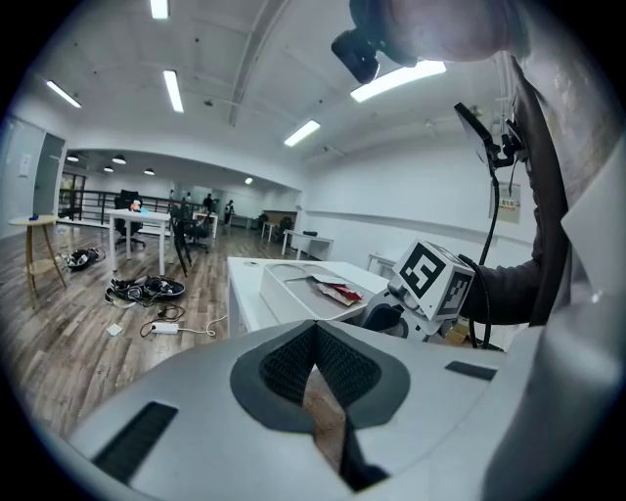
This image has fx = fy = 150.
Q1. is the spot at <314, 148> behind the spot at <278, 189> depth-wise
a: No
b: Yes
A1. a

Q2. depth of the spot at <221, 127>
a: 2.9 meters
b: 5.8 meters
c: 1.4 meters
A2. a

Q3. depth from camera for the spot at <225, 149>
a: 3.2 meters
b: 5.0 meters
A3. a

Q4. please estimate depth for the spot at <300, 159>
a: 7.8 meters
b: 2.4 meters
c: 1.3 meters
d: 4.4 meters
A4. d

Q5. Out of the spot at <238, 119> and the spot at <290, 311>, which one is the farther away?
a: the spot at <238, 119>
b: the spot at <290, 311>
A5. a

